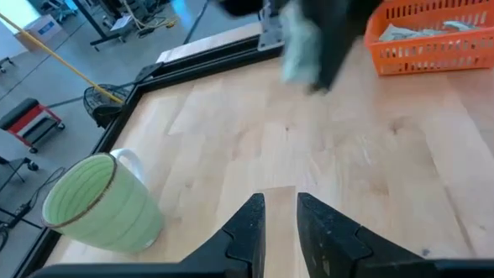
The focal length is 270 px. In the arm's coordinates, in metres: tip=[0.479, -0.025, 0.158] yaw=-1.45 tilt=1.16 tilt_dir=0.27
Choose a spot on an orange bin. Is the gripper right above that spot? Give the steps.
Orange bin: at (472, 49)
Where the gripper would land: below the image
Error right in the image ≈ 0.209 m
Error up in the image ≈ 0.229 m
Image right, in the arm's axes = (cos(yaw), sin(yaw)) = (cos(-1.45), sin(-1.45)) = (0.121, -0.993)
Image up, in the arm's axes = (-sin(yaw), cos(yaw)) = (0.993, 0.121)
Move = error right * image right + error up * image up = 0.209 * (0.121, -0.993) + 0.229 * (0.993, 0.121) = (0.253, -0.180) m
Goal = tip + move = (0.479, -0.025) + (0.253, -0.180) = (0.732, -0.205) m
Distance to move = sqrt(0.253^2 + (-0.180)^2) = 0.310 m
Lined up (within 0.02 m)? 0.310 >= 0.02, so no
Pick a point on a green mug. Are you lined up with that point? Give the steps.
Green mug: at (101, 209)
Where the gripper would land: below the image
Error right in the image ≈ -0.182 m
Error up in the image ≈ 0.077 m
Image right, in the arm's axes = (cos(yaw), sin(yaw)) = (cos(-1.45), sin(-1.45)) = (0.121, -0.993)
Image up, in the arm's axes = (-sin(yaw), cos(yaw)) = (0.993, 0.121)
Move = error right * image right + error up * image up = -0.182 * (0.121, -0.993) + 0.077 * (0.993, 0.121) = (0.054, 0.190) m
Goal = tip + move = (0.479, -0.025) + (0.054, 0.190) = (0.533, 0.165) m
Distance to move = sqrt(0.054^2 + 0.190^2) = 0.198 m
Lined up (within 0.02 m)? 0.198 >= 0.02, so no
